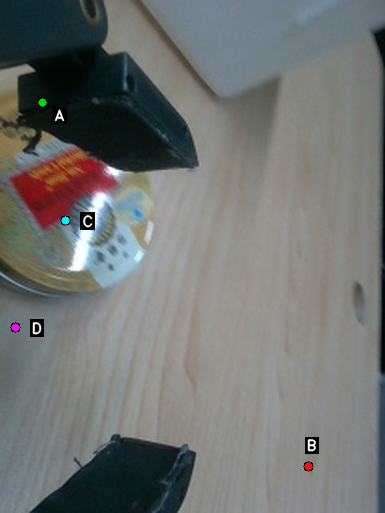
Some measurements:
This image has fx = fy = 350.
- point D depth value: 12.1 cm
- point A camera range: 6.8 cm
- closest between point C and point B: Point C
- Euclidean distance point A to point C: 5.2 cm
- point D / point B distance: 25.8 cm
